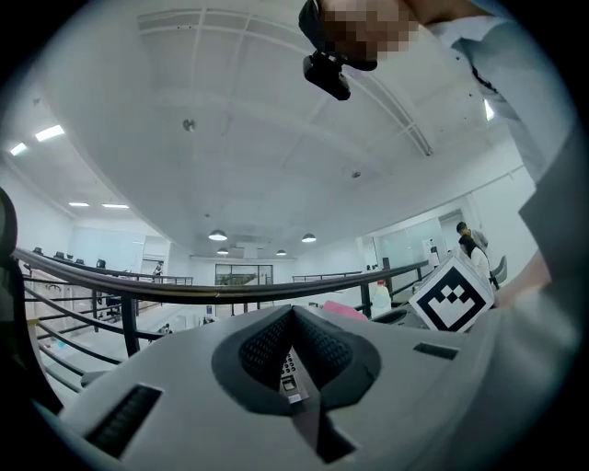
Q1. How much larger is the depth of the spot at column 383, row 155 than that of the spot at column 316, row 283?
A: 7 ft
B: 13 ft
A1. A

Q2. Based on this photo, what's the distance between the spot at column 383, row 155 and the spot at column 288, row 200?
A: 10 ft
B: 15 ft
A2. A

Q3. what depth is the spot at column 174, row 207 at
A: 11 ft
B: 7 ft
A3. A

